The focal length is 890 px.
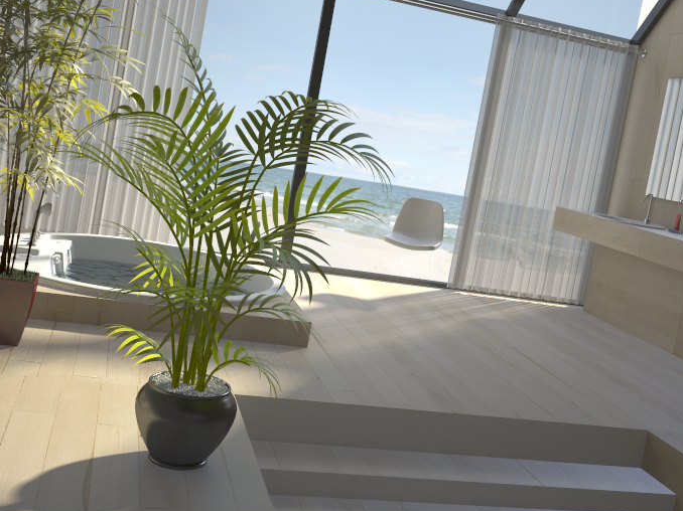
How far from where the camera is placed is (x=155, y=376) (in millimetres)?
2751

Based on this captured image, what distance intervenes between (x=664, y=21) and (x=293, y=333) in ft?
13.3

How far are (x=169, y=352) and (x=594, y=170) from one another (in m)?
4.12

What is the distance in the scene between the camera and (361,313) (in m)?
5.37

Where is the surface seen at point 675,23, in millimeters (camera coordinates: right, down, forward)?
(2464, -1710, 6372)

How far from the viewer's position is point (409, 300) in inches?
239

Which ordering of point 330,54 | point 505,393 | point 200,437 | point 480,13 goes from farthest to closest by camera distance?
point 330,54 → point 480,13 → point 505,393 → point 200,437

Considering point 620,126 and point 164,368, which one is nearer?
point 164,368

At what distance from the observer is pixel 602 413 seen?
4069 mm

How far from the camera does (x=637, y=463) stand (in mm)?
3936

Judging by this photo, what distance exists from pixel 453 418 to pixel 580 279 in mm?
3574

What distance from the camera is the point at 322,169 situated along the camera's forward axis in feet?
55.0

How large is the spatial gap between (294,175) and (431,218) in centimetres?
103

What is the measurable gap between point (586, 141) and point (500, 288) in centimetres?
132

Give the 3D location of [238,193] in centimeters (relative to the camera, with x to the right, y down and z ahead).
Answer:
(-32, -19, 280)

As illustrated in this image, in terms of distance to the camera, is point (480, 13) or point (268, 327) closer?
point (268, 327)

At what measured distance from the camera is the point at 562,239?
6.89 meters

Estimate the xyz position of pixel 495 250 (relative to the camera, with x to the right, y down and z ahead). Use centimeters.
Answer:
(117, -3, 672)

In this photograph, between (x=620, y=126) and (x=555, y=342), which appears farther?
(x=620, y=126)

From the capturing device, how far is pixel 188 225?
8.34 feet

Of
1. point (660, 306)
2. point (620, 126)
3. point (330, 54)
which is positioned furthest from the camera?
point (330, 54)

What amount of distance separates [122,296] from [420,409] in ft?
4.81

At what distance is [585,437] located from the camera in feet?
12.6
